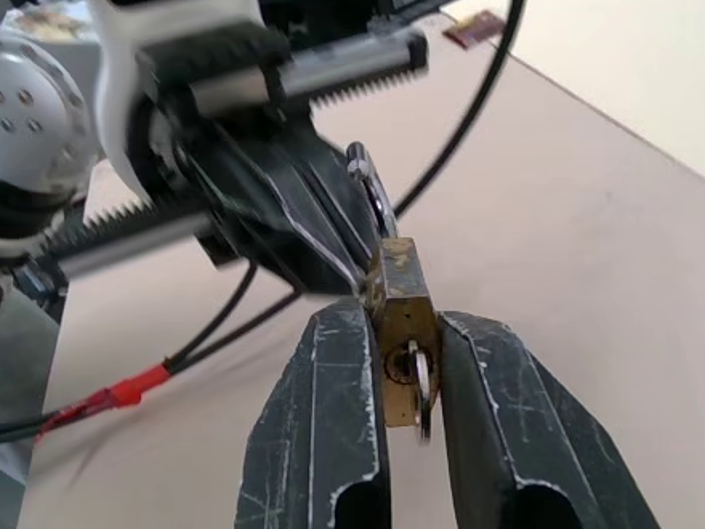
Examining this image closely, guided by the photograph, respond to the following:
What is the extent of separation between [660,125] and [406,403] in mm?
348

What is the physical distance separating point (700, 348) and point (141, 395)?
10.57 inches

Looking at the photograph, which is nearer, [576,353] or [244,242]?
[244,242]

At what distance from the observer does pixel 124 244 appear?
0.174 metres

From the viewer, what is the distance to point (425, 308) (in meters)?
0.095

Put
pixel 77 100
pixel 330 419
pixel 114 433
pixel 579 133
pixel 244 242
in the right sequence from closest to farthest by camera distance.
pixel 330 419 < pixel 244 242 < pixel 77 100 < pixel 114 433 < pixel 579 133

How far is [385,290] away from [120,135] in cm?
10.9

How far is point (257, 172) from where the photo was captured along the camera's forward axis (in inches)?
6.25

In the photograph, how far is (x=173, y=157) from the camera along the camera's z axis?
0.175m

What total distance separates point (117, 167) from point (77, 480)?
202mm

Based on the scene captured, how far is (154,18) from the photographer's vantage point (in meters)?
0.169

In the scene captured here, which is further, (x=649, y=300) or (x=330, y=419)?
(x=649, y=300)

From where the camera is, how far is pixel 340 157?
0.162 metres

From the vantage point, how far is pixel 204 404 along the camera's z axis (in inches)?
12.66

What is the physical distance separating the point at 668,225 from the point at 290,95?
22.6 cm

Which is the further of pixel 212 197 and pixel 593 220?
pixel 593 220

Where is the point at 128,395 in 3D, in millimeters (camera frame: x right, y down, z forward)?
(-118, 69, 333)

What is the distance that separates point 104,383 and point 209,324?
7.0cm

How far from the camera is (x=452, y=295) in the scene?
0.321 metres

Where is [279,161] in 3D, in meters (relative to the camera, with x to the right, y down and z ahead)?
(-0.018, -0.026, 0.161)

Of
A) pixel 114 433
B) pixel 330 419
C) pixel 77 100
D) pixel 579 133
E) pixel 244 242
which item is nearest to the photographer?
pixel 330 419

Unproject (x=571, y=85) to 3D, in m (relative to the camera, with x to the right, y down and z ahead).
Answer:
(0.157, -0.128, 0.459)

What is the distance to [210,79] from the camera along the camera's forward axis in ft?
0.536
